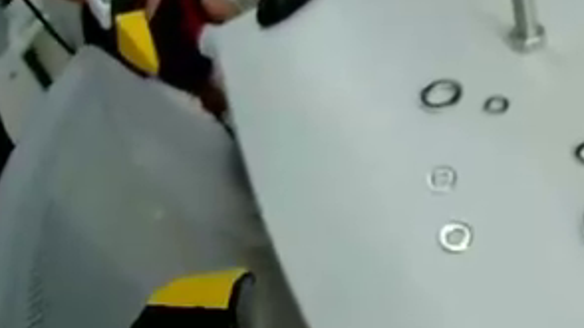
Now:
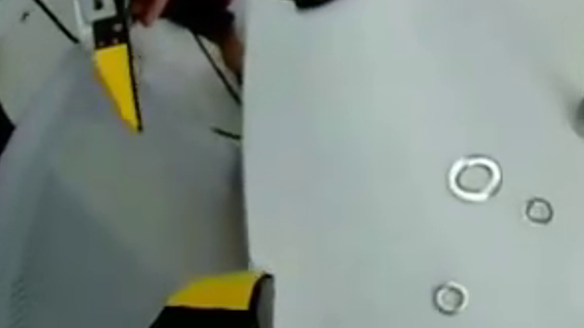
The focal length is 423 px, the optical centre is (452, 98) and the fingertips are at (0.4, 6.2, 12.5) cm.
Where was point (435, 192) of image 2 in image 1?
[409, 110]
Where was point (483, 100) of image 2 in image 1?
[434, 44]
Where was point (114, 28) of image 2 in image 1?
[129, 2]
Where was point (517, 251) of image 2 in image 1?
[487, 136]
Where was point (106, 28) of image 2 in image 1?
[122, 3]
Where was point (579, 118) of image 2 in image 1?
[514, 39]
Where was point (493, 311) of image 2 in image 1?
[479, 181]
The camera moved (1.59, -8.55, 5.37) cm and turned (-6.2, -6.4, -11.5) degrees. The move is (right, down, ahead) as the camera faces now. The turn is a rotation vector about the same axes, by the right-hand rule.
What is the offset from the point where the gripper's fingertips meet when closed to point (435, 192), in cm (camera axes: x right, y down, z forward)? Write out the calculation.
Same point in image 1: (409, 110)
Lens distortion: small
Corrected for the turn = (409, 110) rotated by (6.2, 6.4, 11.5) degrees = (459, 60)
Parallax in y = 60 - 192 = -132 px
Pixels from centre = 60 - 98 = -38 px
Depth = (focal length * move down - pixels from centre * move ahead) / parallax = (423 * (-8.55) - (-38) * 5.37) / (-132) = (-3616.65 - (-204.06)) / (-132) = -3412.59 / (-132) = 25.9 cm
Right of the camera = (x - centre x) * depth / focal length = (435 - 452) * 25.9 / 423 = -1.0 cm
Down from the camera = (y - centre y) * depth / focal length = (192 - 98) * 25.9 / 423 = 5.8 cm
From the fingertips = (right, down, depth) - fingertips = (-1.0, 5.8, 25.9) - (0.4, 6.2, 12.5) = (-1.4, -0.4, 13.4) cm
Between the fingers? no
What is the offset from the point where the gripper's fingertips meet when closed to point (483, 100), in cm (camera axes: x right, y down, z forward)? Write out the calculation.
Same point in image 1: (434, 44)
Lens distortion: small
Corrected for the turn = (434, 44) rotated by (6.2, 6.4, 11.5) degrees = (497, -1)
Parallax in y = -1 - 100 = -101 px
Pixels from centre = -1 - 98 = -99 px
Depth = (focal length * move down - pixels from centre * move ahead) / parallax = (423 * (-8.55) - (-99) * 5.37) / (-101) = (-3616.65 - (-531.63)) / (-101) = -3085.02 / (-101) = 30.5 cm
Right of the camera = (x - centre x) * depth / focal length = (483 - 452) * 30.5 / 423 = 2.2 cm
Down from the camera = (y - centre y) * depth / focal length = (100 - 98) * 30.5 / 423 = 0.1 cm
From the fingertips = (right, down, depth) - fingertips = (2.2, 0.1, 30.5) - (0.4, 6.2, 12.5) = (1.8, -6.1, 18.0) cm
Between the fingers? no
